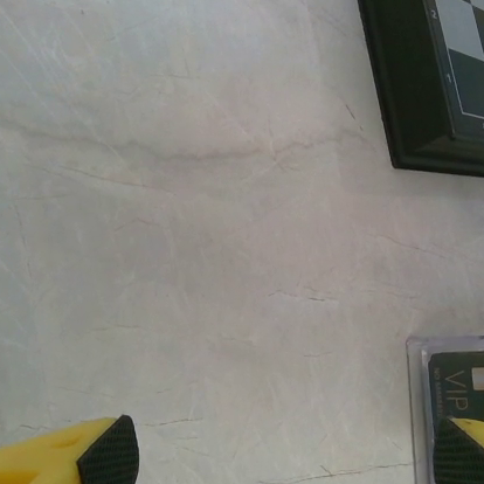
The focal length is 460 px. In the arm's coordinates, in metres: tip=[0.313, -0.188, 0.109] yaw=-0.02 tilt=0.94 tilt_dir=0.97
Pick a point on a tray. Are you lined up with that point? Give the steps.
Tray: at (420, 433)
Going straight down, the gripper lands at: (132, 429)
Offset right in the image ≈ 0.153 m
Offset up in the image ≈ -0.007 m
Image right, in the arm's axes = (cos(yaw), sin(yaw)) = (cos(-0.02), sin(-0.02)) = (1.000, -0.020)
Image up, in the arm's axes = (-sin(yaw), cos(yaw)) = (0.020, 1.000)
Move = offset right * image right + offset up * image up = 0.153 * (1.000, -0.020) + (-0.007) * (0.020, 1.000) = (0.153, -0.010) m
Goal = tip + move = (0.313, -0.188) + (0.153, -0.010) = (0.466, -0.198) m
Length of the move = sqrt(0.153^2 + (-0.010)^2) = 0.153 m
Lined up (within 0.02 m)? 0.153 >= 0.02, so no
